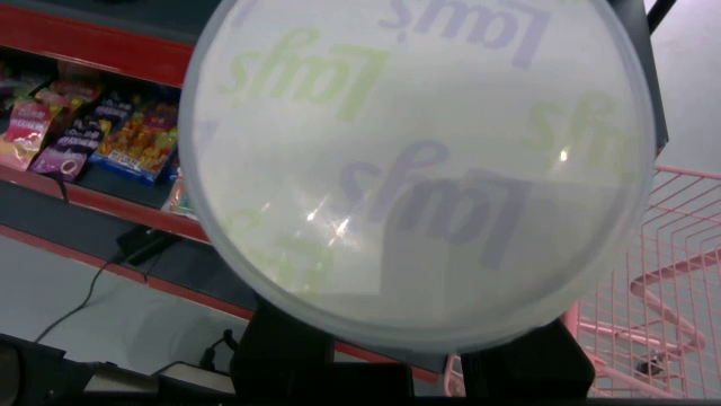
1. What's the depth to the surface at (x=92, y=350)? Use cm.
107
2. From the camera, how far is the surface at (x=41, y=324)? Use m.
1.10
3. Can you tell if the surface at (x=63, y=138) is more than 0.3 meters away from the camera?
Yes
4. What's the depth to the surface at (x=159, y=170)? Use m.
0.74
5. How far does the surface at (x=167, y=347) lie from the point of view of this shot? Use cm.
107
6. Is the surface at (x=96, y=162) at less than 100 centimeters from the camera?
Yes
